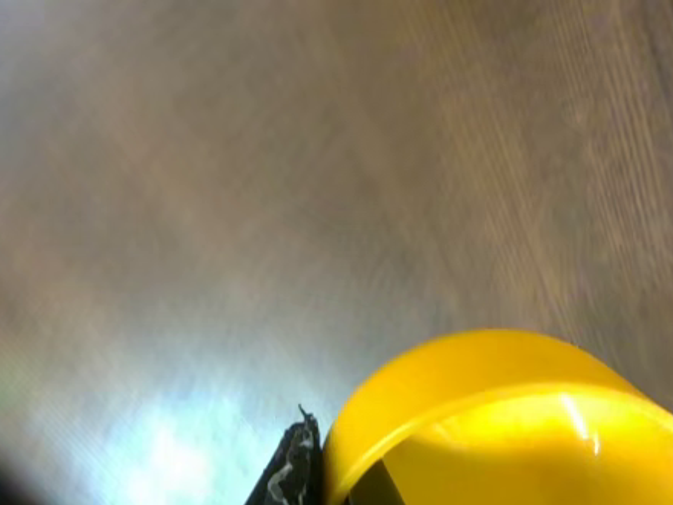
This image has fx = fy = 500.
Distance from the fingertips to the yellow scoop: 1.8 inches.
